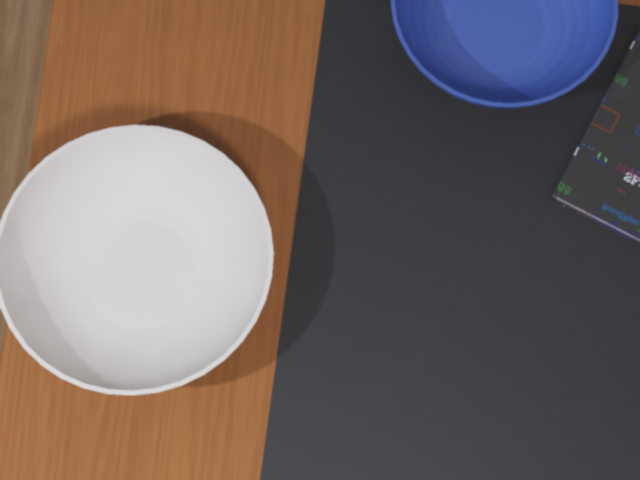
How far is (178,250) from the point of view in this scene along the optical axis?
1029mm

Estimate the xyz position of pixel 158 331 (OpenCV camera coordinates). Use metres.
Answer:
(-0.115, 0.065, 1.012)

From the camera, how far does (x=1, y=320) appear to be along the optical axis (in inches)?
71.83

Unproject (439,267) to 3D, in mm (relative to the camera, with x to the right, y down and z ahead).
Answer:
(87, 20, 1030)

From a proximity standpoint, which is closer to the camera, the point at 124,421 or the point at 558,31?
the point at 124,421

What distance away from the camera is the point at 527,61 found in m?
1.070

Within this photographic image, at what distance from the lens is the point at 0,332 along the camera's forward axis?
182.0cm

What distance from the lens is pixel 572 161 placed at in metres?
1.043

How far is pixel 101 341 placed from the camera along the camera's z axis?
3.300 feet

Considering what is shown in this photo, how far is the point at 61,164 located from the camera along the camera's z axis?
39.53 inches

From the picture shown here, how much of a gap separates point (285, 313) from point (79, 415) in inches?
6.40

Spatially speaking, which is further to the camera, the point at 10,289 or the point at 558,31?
the point at 558,31

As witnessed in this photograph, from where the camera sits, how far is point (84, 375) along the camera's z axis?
968mm

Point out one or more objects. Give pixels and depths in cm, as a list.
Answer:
- bowl [134, 260]: 102.7 cm

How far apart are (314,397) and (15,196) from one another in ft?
0.828

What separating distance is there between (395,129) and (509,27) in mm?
120

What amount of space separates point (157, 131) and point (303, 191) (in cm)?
11.9
